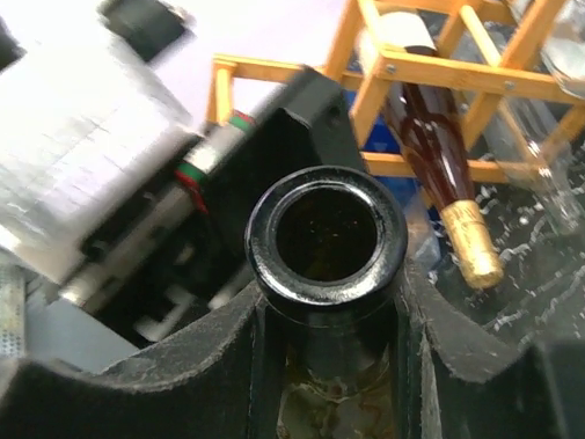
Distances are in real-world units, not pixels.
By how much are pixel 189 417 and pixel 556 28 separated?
1.364 feet

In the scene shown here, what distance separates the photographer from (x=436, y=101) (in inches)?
16.53

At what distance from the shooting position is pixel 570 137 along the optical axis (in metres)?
0.451

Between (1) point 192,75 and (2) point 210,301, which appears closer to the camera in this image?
(2) point 210,301

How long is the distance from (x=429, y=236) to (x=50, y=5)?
0.551 meters

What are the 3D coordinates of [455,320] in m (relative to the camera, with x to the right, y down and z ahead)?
(0.032, 0.020, 0.094)

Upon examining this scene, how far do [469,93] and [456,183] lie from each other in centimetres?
10.4

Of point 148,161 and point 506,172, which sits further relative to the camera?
point 506,172

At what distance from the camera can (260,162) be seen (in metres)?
0.178

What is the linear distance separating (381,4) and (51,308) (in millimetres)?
732

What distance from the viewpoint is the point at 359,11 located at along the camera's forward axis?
44.7 cm

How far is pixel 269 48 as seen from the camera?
79.9 centimetres

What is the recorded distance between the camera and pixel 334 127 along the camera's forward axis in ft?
0.581

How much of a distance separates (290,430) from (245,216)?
0.074 metres

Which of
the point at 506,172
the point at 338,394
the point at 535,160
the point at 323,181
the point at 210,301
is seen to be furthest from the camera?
the point at 506,172

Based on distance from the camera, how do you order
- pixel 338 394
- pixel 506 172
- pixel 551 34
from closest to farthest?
pixel 338 394
pixel 551 34
pixel 506 172

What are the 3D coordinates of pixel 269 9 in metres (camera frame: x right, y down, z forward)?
(-0.032, -0.315, 0.762)

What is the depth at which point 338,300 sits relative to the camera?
0.316ft

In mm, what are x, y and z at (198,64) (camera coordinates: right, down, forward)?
(-137, -234, 781)

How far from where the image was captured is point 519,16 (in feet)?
1.407

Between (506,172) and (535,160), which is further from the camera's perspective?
(506,172)

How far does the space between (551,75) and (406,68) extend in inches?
5.25

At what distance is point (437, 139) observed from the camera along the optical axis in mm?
407
